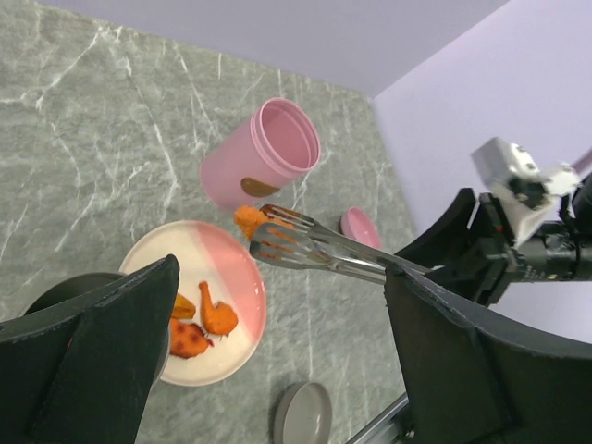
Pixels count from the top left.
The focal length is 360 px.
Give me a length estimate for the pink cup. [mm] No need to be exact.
184 millimetres
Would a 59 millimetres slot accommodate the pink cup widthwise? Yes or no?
no
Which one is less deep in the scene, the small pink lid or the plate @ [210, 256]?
the plate
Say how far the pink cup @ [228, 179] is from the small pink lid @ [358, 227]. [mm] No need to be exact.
348 millimetres
